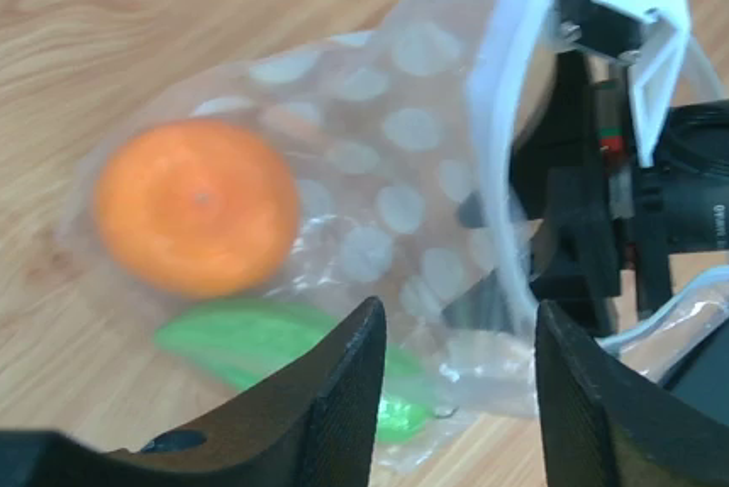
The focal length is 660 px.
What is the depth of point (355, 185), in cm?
35.2
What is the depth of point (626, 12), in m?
0.172
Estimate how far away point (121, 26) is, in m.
0.326
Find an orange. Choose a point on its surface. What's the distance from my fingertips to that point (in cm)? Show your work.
Where the fingertips would meet: at (458, 316), depth ≈ 14.9 cm
Orange: at (194, 211), depth ≈ 27.5 cm
Ahead = object depth − fingertip depth = 27.5 − 14.9 = 12.6 cm
Right of the fingertips ≈ -11.1 cm
Down from the fingertips ≈ -2.6 cm
Distance = √(ahead² + right² + down²) = √(12.6² + (-11.1)² + (-2.6)²) = 17.0 cm
